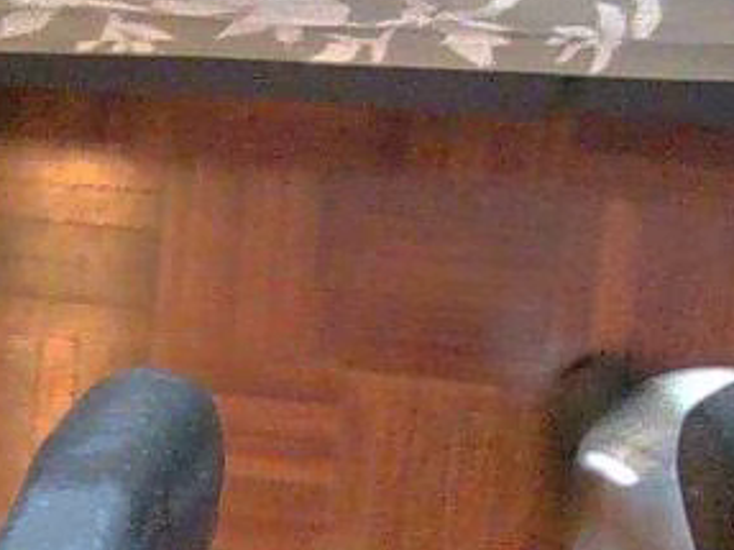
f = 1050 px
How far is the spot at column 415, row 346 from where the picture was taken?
0.667 m.
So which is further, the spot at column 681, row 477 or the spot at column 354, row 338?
The spot at column 354, row 338.
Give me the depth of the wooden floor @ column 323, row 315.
0.671 m.
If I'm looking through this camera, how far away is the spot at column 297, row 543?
0.676 m.
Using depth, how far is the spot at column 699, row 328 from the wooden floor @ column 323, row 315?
0.243 m.
